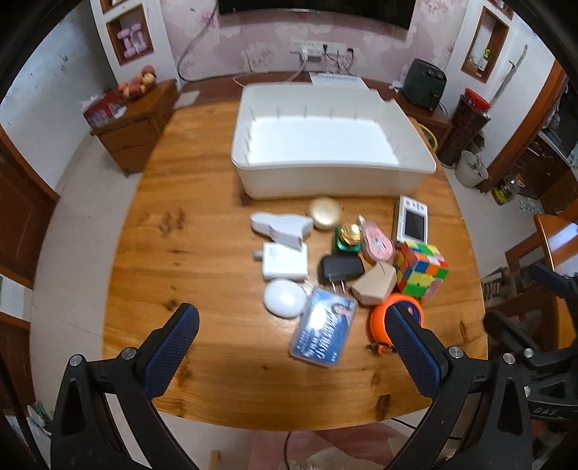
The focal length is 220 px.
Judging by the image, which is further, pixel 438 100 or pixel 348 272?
pixel 438 100

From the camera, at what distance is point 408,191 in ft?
1.089

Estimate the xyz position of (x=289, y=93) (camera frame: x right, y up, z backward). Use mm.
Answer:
(0, 300, -378)

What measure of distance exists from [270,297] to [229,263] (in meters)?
0.080

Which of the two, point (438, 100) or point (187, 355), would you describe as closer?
point (187, 355)

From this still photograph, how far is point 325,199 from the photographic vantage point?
32.4 centimetres

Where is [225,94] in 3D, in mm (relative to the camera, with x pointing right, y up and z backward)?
(-346, 797, -976)

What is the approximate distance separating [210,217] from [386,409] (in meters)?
0.383

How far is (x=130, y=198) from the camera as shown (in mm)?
1122

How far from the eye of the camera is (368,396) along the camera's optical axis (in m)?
0.225

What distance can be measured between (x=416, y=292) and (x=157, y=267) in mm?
364

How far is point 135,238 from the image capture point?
307 mm

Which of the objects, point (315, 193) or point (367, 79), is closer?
point (315, 193)

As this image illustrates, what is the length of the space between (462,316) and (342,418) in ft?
0.799

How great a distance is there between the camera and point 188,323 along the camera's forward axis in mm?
97

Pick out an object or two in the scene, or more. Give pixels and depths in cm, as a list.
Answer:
- wooden table [202,253]: 30.2 cm
- orange tape measure [379,317]: 24.2 cm
- blue card case [324,331]: 23.3 cm
- black plug [339,269]: 27.4 cm
- empty white bin [336,145]: 39.8 cm
- white charger [285,260]: 27.4 cm

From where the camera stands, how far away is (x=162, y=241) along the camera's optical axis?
12.11 inches

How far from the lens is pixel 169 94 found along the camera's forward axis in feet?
3.030
